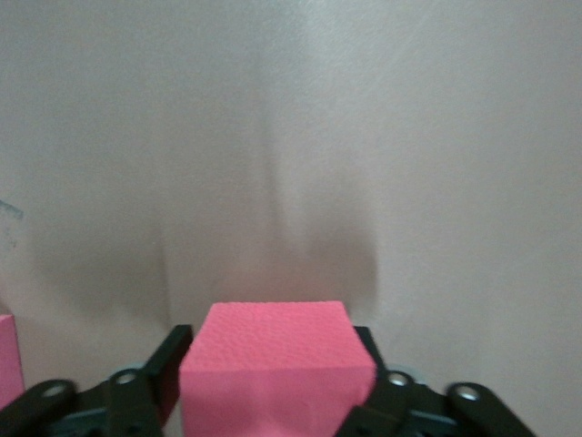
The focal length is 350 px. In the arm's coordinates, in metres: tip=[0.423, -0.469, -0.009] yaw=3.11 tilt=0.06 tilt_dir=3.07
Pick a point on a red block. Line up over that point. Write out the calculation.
Red block: at (277, 365)
Spot straight below the gripper: (271, 354)
Offset right in the image ≈ 0.002 m
Offset up in the image ≈ 0.025 m, ignoring height (the point only appears below the landing spot because of the viewpoint)
Image right, in the arm's axes = (cos(yaw), sin(yaw)) = (cos(3.11), sin(3.11)) = (-1.000, 0.032)
Image up, in the arm's axes = (-sin(yaw), cos(yaw)) = (-0.032, -1.000)
Move = offset right × image right + offset up × image up = 0.002 × (-1.000, 0.032) + 0.025 × (-0.032, -1.000) = (-0.003, -0.025) m
Goal = tip + move = (0.423, -0.469) + (-0.003, -0.025) = (0.420, -0.494) m
Distance to move = √((-0.003)² + (-0.025)²) = 0.025 m
Lined up already (within 0.02 m)? 0.025 ≥ 0.02, so no
